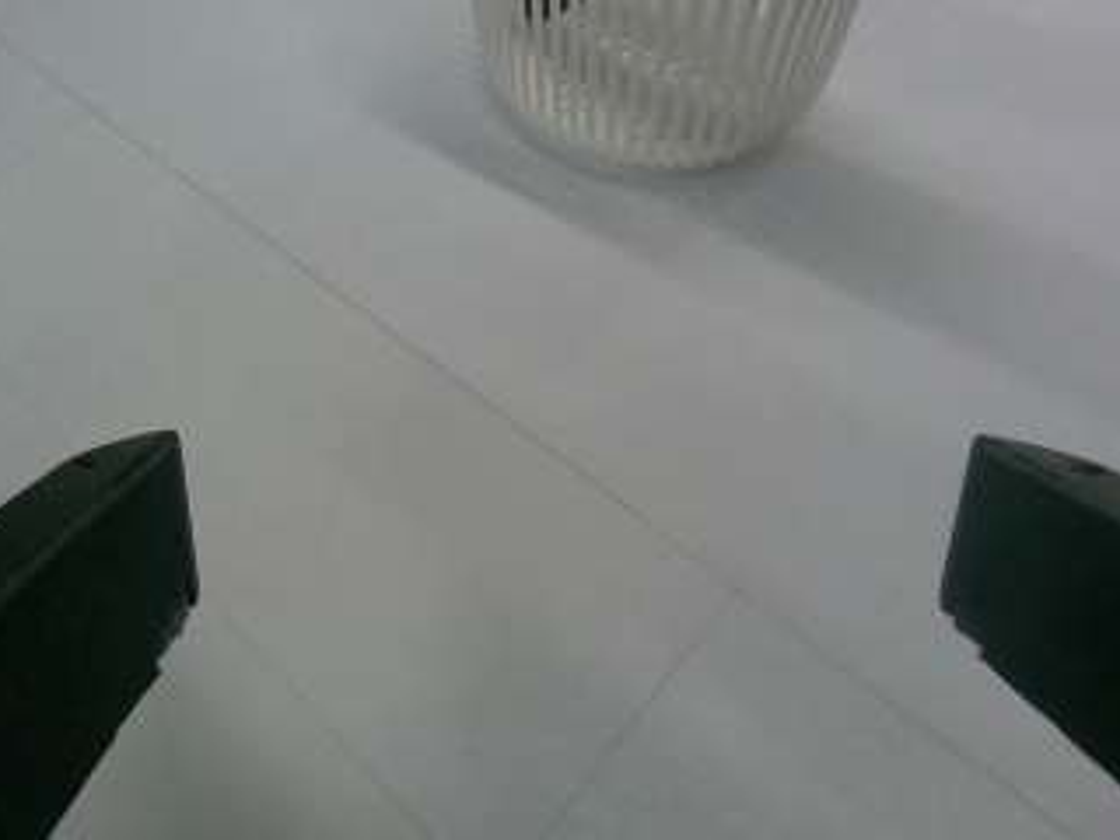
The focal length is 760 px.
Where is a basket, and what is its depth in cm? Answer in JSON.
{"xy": [663, 82], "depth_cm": 22.3}
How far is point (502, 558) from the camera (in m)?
0.201
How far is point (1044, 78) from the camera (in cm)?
26.3
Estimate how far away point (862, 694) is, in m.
0.176
